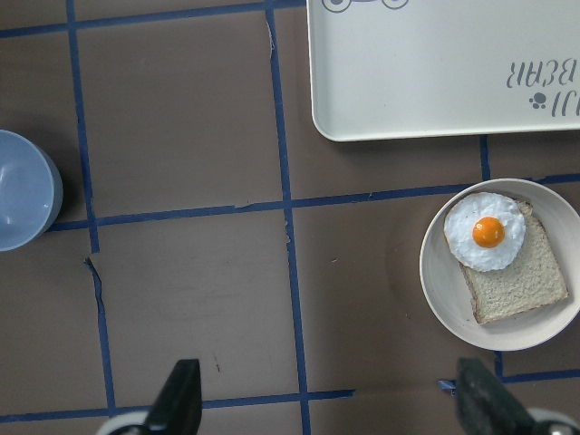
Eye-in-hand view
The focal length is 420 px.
- the bread L/R of the jaws: right
- the egg sideways distance from gripper: 19.9 cm right
- measured depth of the bread: 48.5 cm
- left or right from the gripper to the plate at pixel (526, 330): right
- remaining stroke from the jaw tips to the plate at pixel (526, 330): 32.4 cm
